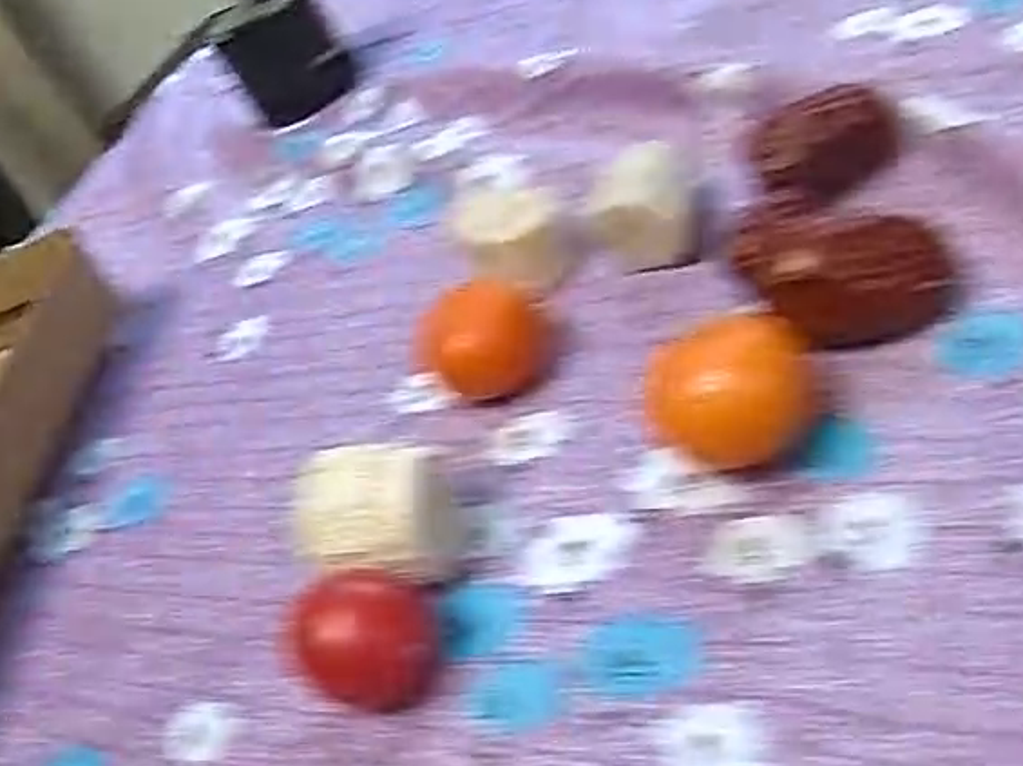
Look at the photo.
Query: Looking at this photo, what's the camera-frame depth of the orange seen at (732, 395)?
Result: 21.8cm
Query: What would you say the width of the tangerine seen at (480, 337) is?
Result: 3.3cm
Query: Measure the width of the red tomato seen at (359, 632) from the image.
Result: 3.1cm
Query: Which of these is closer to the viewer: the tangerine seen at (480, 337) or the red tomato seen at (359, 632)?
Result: The red tomato
